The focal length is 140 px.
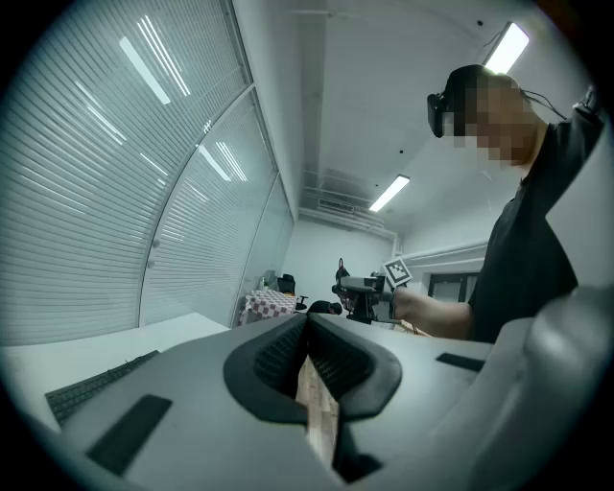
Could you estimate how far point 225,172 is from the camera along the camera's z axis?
903 mm

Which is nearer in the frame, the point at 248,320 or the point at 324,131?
the point at 248,320

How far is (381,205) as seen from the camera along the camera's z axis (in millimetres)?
2899

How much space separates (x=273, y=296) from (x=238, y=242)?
1.195 m

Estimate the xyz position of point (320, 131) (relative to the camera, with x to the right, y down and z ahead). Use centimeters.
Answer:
(21.2, -197.0, 214.6)

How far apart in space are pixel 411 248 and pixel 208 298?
4665mm

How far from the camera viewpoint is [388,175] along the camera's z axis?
8.970 ft

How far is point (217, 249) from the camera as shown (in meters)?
1.053

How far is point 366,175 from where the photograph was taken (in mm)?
2986

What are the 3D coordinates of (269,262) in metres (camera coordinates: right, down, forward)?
(-0.743, 0.333, 2.649)

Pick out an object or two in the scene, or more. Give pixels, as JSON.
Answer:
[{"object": "keyboard", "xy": [97, 384]}]

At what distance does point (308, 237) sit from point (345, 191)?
174.5 centimetres

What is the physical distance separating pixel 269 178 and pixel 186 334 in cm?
172.4

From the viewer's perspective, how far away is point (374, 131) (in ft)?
6.077

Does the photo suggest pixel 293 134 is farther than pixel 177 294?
Yes

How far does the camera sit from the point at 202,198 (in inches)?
30.19

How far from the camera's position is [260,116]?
1003 millimetres
